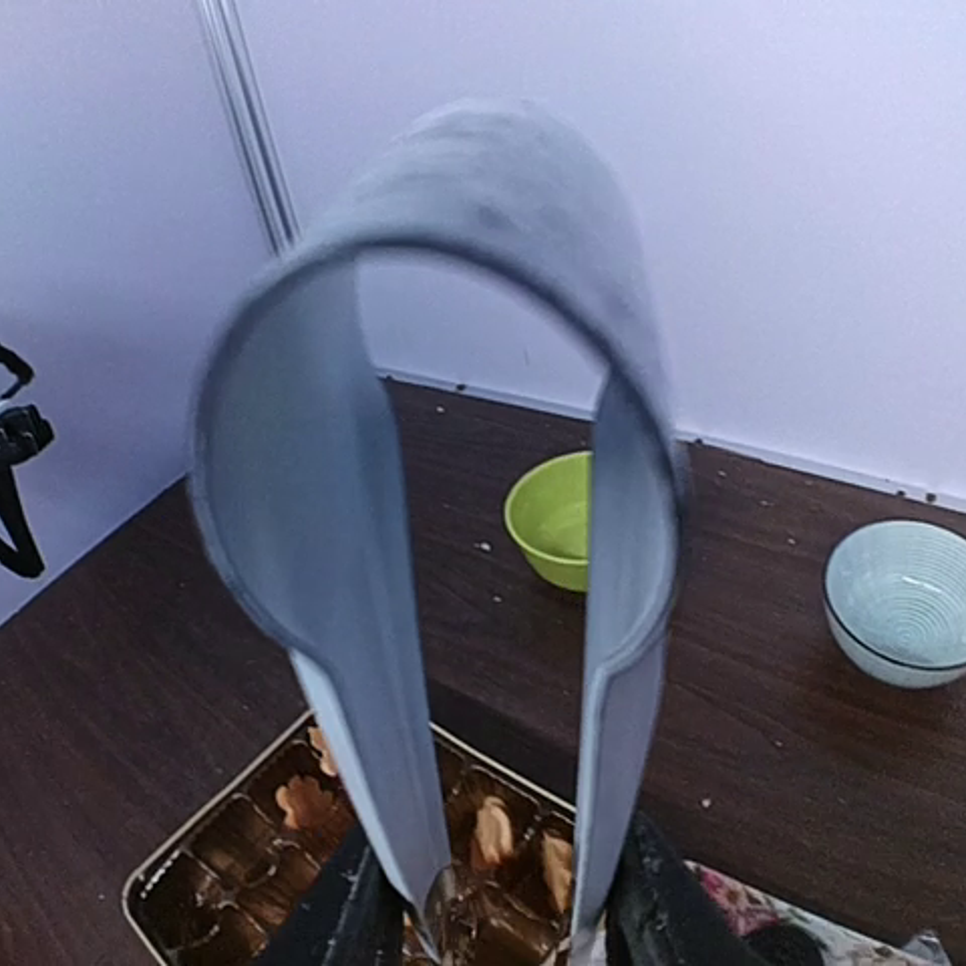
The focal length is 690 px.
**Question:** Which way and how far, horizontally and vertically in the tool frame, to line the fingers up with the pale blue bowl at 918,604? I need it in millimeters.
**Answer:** To center the pale blue bowl at 918,604 on the tool axis, the gripper moves 255 mm to the right and 125 mm down.

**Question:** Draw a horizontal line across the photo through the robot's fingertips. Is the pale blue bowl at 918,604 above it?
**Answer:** Yes.

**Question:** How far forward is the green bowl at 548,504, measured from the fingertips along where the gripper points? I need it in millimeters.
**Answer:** In the pointing direction, the distance still to close between the jaws and the green bowl at 548,504 is 373 mm.

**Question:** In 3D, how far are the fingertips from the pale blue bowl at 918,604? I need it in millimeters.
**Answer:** The gap from the gripper tips to the pale blue bowl at 918,604 is around 366 mm.

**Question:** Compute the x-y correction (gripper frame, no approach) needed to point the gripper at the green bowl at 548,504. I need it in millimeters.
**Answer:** The sideways and vertical offset from the gripper's axis to the green bowl at 548,504 is 36 mm to the right and 123 mm down.

